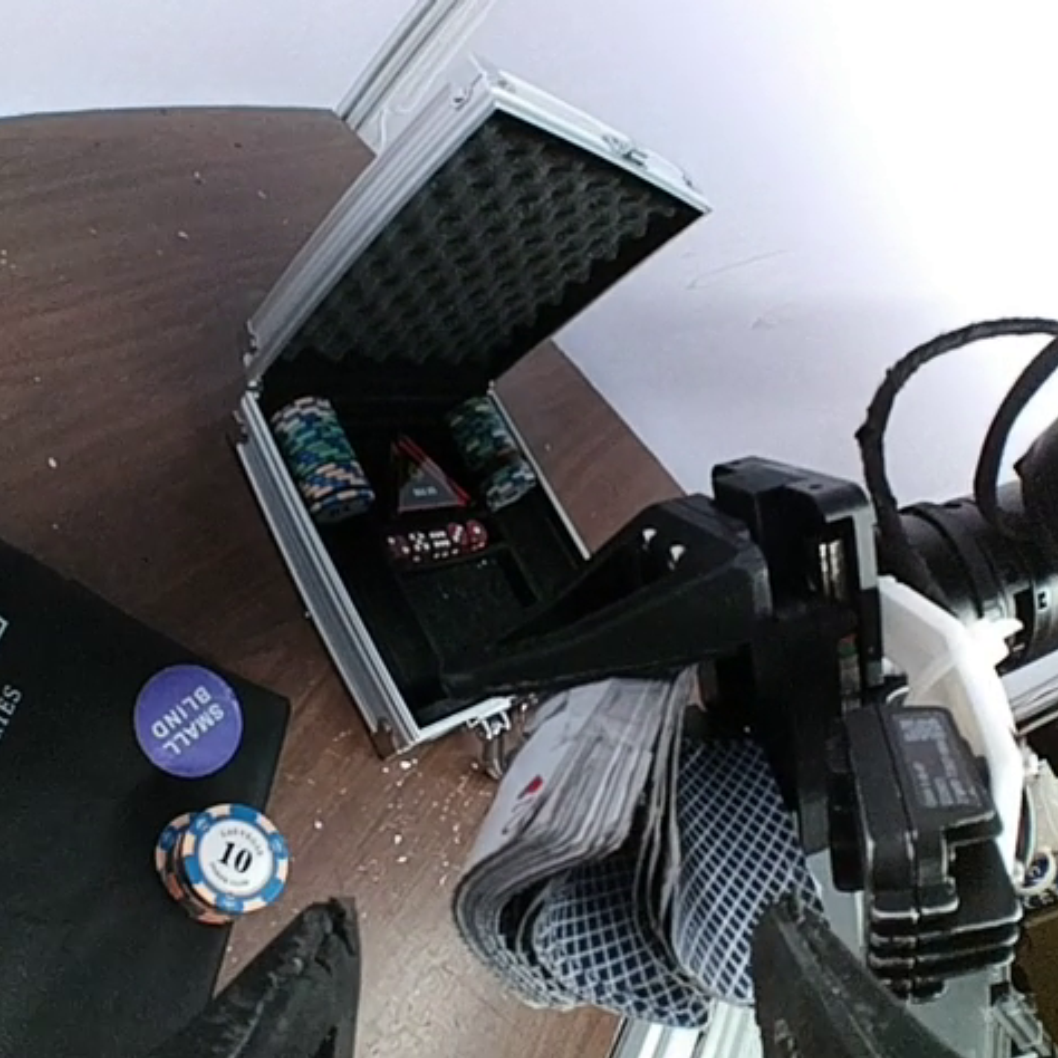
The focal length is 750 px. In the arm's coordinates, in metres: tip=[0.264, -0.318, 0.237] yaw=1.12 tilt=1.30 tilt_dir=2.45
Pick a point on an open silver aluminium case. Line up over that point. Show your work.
Open silver aluminium case: pixel (487, 248)
Spot straight below the gripper: (177, 1024)
Gap right in the image ~ 0.004 m
Gap up in the image ~ 0.361 m
Image right, in the arm's axes = (cos(yaw), sin(yaw)) = (cos(1.12), sin(1.12)) = (0.436, 0.900)
Image up, in the arm's axes = (-sin(yaw), cos(yaw)) = (-0.900, 0.436)
Move = gap right * image right + gap up * image up = 0.004 * (0.436, 0.900) + 0.361 * (-0.900, 0.436) = (-0.323, 0.161) m
Target = tip + move = (0.264, -0.318) + (-0.323, 0.161) = (-0.059, -0.157) m
Distance to move = sqrt((-0.323)**2 + 0.161**2) = 0.361 m
Lined up to begin with (within 0.02 m)? 0.361 >= 0.02, so no
